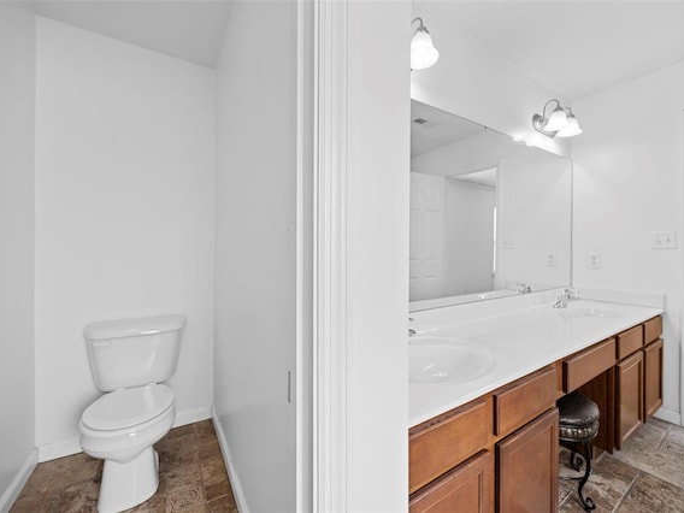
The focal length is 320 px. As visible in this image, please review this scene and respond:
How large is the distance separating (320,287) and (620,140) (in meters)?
2.78

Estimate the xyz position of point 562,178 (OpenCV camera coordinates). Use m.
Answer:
(1.72, -0.60, 2.44)

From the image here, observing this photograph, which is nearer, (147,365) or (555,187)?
(147,365)

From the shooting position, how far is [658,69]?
208cm

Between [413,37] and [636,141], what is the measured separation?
193cm

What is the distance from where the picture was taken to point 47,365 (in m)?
1.80

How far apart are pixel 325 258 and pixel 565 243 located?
2.55m

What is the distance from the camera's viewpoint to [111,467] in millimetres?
1477

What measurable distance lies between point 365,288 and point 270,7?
912mm

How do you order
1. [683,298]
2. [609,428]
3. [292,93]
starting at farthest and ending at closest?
[683,298], [609,428], [292,93]

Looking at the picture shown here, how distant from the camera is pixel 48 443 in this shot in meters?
1.81

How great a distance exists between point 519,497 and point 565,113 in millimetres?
2327

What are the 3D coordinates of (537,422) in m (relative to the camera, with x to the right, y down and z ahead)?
(0.68, 0.58, 1.10)

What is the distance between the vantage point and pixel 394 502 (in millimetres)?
682

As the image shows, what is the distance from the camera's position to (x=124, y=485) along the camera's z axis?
58.3 inches

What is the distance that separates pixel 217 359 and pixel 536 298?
215cm

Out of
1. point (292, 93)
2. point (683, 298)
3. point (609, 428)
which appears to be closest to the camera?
point (292, 93)

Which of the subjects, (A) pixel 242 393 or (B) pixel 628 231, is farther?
(B) pixel 628 231

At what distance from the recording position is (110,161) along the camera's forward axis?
194 cm

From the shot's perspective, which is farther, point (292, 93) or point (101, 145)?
point (101, 145)

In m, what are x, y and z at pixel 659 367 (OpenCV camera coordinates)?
(2.09, 0.73, 2.04)

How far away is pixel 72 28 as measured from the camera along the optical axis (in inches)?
72.3

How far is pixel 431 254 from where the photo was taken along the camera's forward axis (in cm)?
164
